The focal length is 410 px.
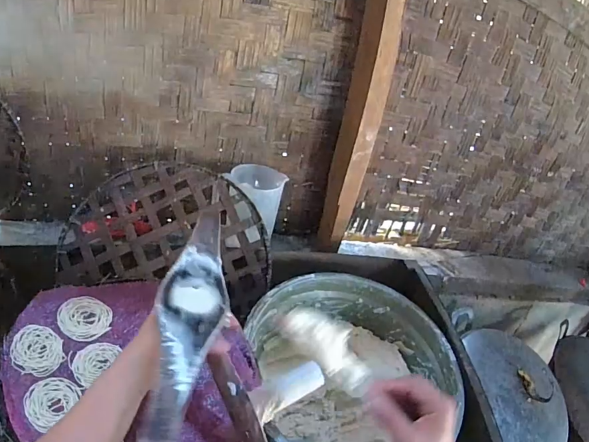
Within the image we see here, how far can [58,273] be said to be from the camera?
65.9 centimetres

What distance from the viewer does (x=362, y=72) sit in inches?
29.06

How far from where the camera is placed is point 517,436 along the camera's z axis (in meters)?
0.68

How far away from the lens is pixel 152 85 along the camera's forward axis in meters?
0.70

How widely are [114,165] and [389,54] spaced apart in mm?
589

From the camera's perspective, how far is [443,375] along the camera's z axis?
2.292 ft

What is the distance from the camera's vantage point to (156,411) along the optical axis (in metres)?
0.24

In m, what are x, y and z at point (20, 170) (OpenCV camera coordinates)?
(-0.579, -0.125, 0.740)

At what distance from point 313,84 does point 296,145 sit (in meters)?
0.14

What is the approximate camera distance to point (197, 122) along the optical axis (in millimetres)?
774

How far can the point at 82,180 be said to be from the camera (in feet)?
2.62

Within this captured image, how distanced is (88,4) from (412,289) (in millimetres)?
838

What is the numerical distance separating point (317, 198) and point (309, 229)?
3.60 inches

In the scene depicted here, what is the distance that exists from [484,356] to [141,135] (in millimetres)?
884

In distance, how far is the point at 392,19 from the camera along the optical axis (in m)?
0.63

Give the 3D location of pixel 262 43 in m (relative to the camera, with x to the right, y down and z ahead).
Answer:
(-0.039, -0.320, 0.701)

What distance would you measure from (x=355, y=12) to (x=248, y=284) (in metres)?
0.57

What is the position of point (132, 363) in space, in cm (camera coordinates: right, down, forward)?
(-14.7, 13.4, 34.5)
